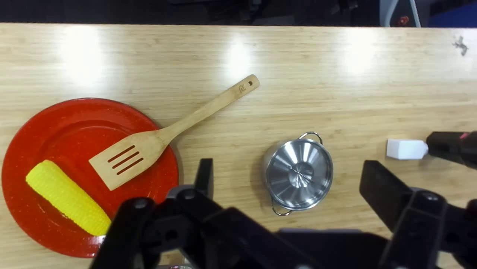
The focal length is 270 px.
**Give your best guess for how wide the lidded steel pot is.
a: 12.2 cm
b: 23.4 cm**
a

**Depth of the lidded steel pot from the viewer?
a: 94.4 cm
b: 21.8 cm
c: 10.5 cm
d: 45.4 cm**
d

